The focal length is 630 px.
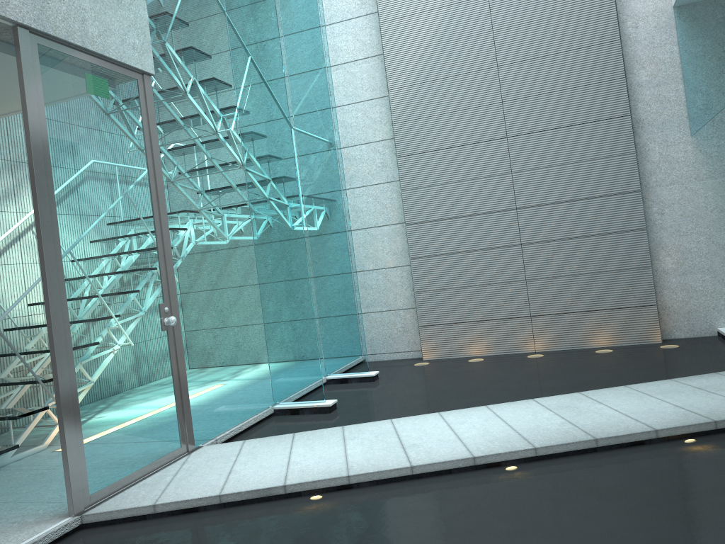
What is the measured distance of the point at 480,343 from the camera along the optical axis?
5.52 meters

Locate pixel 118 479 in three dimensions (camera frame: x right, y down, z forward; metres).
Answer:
(-1.10, 1.03, 2.83)

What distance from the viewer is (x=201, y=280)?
12.0 ft

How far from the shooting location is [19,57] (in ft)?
8.55

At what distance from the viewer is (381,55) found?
595 centimetres

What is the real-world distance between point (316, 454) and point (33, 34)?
2.27 m

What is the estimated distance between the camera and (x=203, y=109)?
391 centimetres

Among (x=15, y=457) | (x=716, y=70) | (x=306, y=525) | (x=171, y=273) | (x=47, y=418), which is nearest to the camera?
(x=306, y=525)

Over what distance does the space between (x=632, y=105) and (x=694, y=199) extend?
926 mm

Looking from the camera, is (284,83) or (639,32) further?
(639,32)

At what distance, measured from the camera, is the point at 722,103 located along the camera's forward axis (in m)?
4.02

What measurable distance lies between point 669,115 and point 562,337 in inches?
80.0

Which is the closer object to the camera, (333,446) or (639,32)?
(333,446)

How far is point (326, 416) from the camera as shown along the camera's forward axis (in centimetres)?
402

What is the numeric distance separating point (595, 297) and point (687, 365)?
116 cm

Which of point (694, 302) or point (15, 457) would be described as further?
point (694, 302)

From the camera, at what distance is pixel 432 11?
5.60m

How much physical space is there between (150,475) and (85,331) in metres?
0.79

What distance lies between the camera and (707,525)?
1.94 m

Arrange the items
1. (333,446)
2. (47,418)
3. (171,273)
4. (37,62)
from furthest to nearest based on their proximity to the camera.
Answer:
(47,418) → (171,273) → (333,446) → (37,62)

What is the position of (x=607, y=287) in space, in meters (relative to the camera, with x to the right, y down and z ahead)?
(2.02, 0.31, 5.17)

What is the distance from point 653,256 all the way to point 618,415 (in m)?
2.63

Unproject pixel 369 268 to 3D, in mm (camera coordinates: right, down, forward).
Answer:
(71, 171, 6024)
